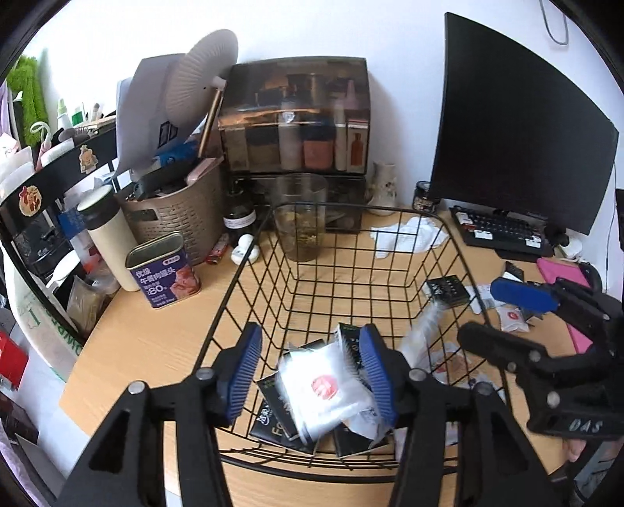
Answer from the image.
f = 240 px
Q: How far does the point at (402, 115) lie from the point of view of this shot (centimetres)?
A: 40.2 cm
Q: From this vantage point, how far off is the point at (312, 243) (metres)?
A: 0.375 m
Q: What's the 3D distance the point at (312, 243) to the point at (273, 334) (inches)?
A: 6.1 in
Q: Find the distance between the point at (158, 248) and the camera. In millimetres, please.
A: 307 mm
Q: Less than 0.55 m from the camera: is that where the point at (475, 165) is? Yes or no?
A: yes
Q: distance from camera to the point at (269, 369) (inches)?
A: 10.0 in
